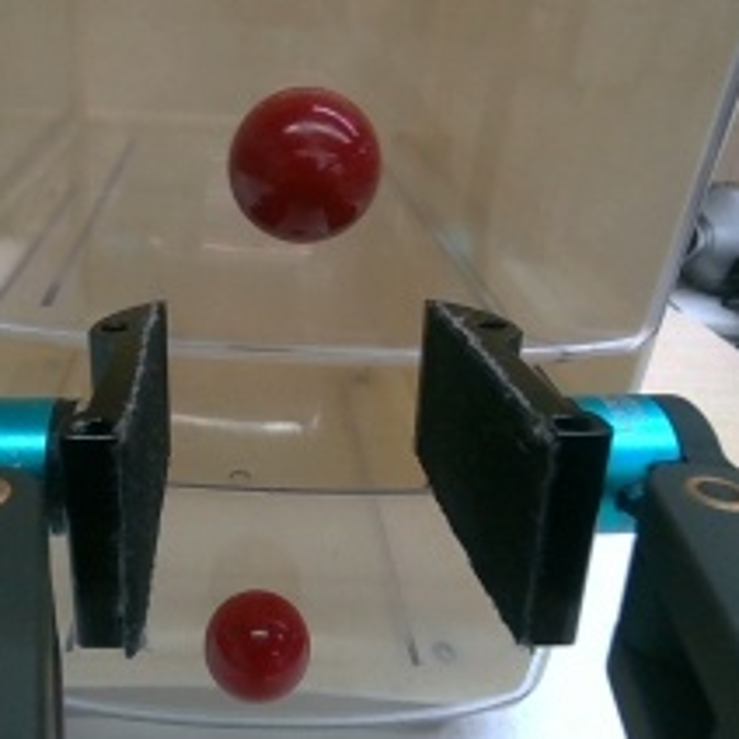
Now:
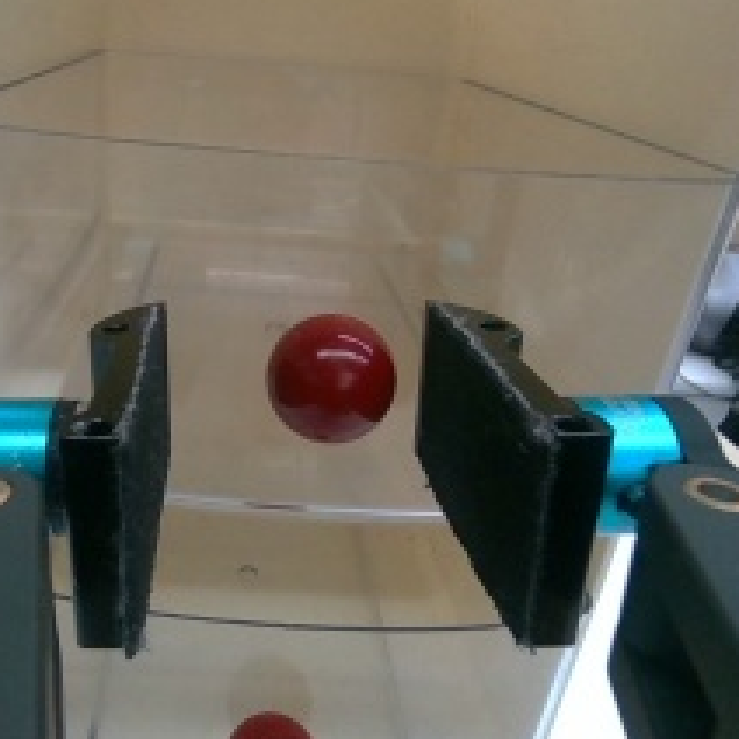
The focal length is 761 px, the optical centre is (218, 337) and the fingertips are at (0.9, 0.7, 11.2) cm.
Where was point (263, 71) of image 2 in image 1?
out of view
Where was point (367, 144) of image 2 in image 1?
[358, 21]
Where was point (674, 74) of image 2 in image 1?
out of view
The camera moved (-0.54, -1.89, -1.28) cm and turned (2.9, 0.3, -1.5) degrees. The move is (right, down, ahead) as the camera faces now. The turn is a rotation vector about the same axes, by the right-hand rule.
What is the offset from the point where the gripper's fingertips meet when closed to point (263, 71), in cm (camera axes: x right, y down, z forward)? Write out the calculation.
Same point in image 1: out of view, so can't triangulate
Depth ~ 25.3 cm
Right of the camera = (x - centre x) * depth / focal length = (263 - 218) * 25.3 / 761 = 1.5 cm
Down from the camera = (y - centre y) * depth / focal length = (71 - 337) * 25.3 / 761 = -8.8 cm
From the fingertips = (right, down, depth) - fingertips = (1.5, -8.8, 25.3) - (0.9, 0.7, 11.2) = (0.6, -9.5, 14.1) cm
If I closed now, would that point be between the fingertips? no
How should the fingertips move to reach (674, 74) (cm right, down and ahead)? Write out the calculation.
Same point in image 1: out of view, so can't triangulate
Depth ~ 12.7 cm
Right of the camera = (x - centre x) * depth / focal length = (674 - 218) * 12.7 / 761 = 7.6 cm
Down from the camera = (y - centre y) * depth / focal length = (74 - 337) * 12.7 / 761 = -4.4 cm
From the fingertips = (right, down, depth) - fingertips = (7.6, -4.4, 12.7) - (0.9, 0.7, 11.2) = (6.7, -5.1, 1.5) cm
If I closed now, would that point be between the fingertips? no
